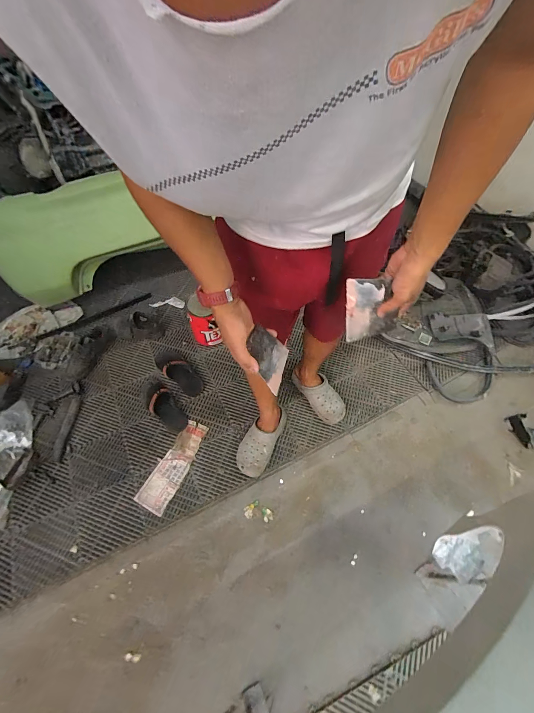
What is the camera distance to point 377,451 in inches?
44.87

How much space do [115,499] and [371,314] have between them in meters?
1.02

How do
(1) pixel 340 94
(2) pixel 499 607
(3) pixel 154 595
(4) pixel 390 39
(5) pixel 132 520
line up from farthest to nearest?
1. (5) pixel 132 520
2. (3) pixel 154 595
3. (2) pixel 499 607
4. (1) pixel 340 94
5. (4) pixel 390 39

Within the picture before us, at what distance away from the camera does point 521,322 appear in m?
1.42

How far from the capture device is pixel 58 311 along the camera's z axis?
1.49m

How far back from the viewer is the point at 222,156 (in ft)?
0.89

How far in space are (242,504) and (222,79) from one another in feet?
3.52

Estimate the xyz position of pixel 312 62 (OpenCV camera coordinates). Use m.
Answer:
(0.032, -0.208, 0.211)

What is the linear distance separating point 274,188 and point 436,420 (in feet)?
3.91

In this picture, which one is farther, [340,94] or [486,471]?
[486,471]

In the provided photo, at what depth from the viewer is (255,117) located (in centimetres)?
23.7

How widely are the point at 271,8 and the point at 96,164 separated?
1.75 m

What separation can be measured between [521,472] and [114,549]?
142.7 cm

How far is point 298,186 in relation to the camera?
33.8 cm

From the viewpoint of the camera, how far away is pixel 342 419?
1.16 meters

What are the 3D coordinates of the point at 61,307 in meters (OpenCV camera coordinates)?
(-1.057, -0.250, 1.529)

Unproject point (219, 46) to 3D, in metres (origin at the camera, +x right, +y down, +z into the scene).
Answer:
(-0.030, -0.192, 0.185)

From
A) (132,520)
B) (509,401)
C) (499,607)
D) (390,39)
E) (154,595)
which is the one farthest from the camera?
(509,401)

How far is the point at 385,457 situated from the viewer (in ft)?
3.71

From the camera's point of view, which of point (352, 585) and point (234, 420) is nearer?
point (352, 585)

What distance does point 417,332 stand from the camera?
135.7cm

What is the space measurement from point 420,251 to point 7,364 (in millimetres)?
1597
